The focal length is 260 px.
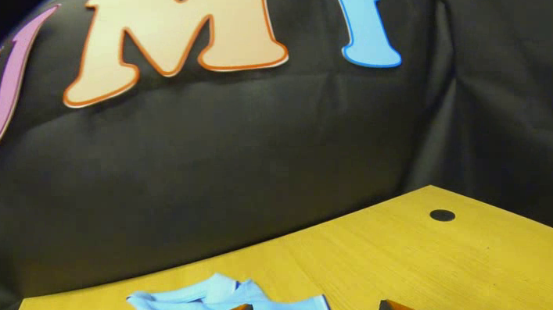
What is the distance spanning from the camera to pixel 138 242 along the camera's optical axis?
34.6 centimetres

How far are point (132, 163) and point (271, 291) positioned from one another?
289 mm

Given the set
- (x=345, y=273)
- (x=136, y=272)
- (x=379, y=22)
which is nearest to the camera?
(x=345, y=273)

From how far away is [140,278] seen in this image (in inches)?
13.68

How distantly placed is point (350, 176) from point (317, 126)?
13.2 centimetres

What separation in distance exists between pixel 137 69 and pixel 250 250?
387mm

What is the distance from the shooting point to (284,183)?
0.42 metres

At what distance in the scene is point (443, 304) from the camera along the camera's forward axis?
178mm

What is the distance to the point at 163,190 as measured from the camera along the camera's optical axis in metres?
0.35

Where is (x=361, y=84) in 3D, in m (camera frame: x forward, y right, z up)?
(0.446, 0.155, 0.160)

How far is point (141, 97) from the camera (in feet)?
1.07

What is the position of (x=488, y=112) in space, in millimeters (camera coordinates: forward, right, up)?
(498, 558, 178)

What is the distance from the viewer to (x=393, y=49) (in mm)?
461

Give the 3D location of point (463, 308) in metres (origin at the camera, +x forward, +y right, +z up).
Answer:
(0.163, 0.200, -0.177)

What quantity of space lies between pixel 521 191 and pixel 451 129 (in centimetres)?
28.8

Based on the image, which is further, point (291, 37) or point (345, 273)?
point (291, 37)

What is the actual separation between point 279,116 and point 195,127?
0.13m

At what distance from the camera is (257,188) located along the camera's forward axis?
40.9 cm

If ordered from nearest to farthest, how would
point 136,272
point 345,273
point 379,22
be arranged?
1. point 345,273
2. point 136,272
3. point 379,22

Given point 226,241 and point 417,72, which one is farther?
point 417,72

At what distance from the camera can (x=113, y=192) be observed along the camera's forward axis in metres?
0.32

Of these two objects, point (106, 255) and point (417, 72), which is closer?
point (106, 255)

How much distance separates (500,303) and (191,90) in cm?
51.7
